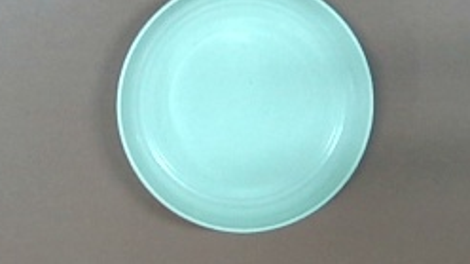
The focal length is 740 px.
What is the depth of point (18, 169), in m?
0.55
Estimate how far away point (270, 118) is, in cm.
53.8
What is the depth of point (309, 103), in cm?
53.5
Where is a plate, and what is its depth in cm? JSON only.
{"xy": [245, 90], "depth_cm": 53.7}
